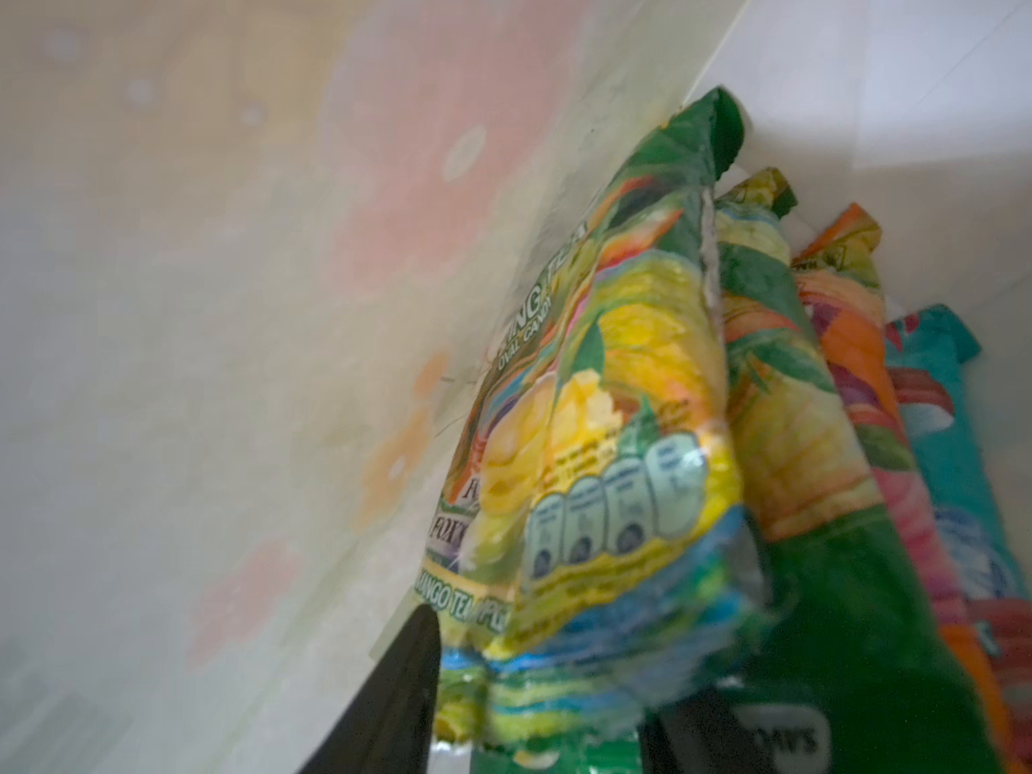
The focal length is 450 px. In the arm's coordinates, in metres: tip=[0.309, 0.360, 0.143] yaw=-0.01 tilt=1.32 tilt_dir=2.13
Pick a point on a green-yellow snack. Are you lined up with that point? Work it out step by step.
Green-yellow snack: at (613, 424)
Spot straight below the gripper: (539, 627)
Offset right in the image ≈ 0.035 m
Offset up in the image ≈ 0.030 m
Image right, in the arm's axes = (cos(yaw), sin(yaw)) = (cos(-0.01), sin(-0.01)) = (1.000, -0.010)
Image up, in the arm's axes = (-sin(yaw), cos(yaw)) = (0.010, 1.000)
Move = offset right × image right + offset up × image up = 0.035 × (1.000, -0.010) + 0.030 × (0.010, 1.000) = (0.035, 0.030) m
Target = tip + move = (0.309, 0.360) + (0.035, 0.030) = (0.344, 0.390) m
Distance to move = √(0.035² + 0.030²) = 0.046 m
Lined up (within 0.02 m)? 0.046 ≥ 0.02, so no
